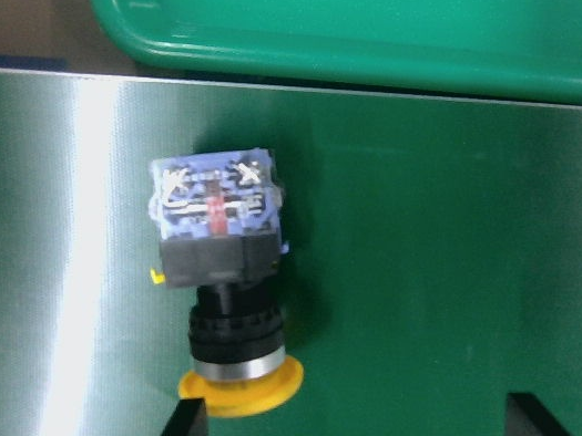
Question: Could you tell me how far apart pixel (294, 373) and pixel (345, 166) really are, in centimeters? Tell me briefly.
Answer: My estimate is 6.7 cm.

Question: Which would the camera see as farther away: pixel (180, 419) or pixel (72, 207)? Tell me briefly.
Answer: Pixel (72, 207) is the farther one.

Question: How far from pixel (27, 365) is pixel (375, 218), in centimeters? Tell me briefly.
Answer: Close to 12.7 cm.

Question: How far does pixel (294, 373) lie from the point of view of this shot, in centimeters? Tell me briefly.
Answer: Depth: 15.5 cm.

Question: Compute the depth of pixel (375, 218) in camera coordinates. (in centimeters) Tell me briefly.
Answer: Around 16.9 cm.

Question: Along the viewing direction, how far away is pixel (27, 365), in centimeters? Tell me briefly.
Answer: I'd say 17.7 cm.

Question: Depth estimate for pixel (143, 105), please. (in centimeters) Tell me briefly.
Answer: Approximately 16.3 cm.

Question: Given 20 cm, is pixel (345, 166) nearer the camera than that? (yes/no)
Answer: Yes

